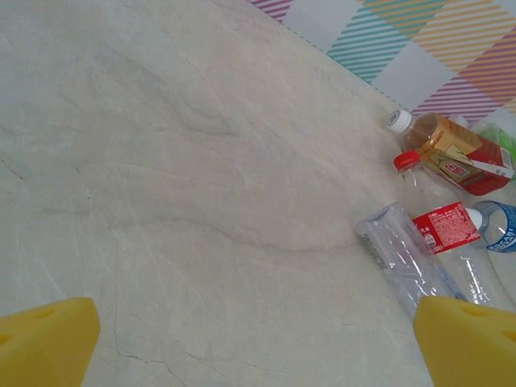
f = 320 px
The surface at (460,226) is 6.0 cm above the tabletop.
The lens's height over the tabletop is 27.6 cm.
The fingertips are 18.4 cm off the tabletop.
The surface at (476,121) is 4.0 cm above the tabletop.
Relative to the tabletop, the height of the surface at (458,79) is 7.3 cm.
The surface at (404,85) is 2.0 cm above the tabletop.
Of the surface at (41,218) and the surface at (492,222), the surface at (492,222) is higher.
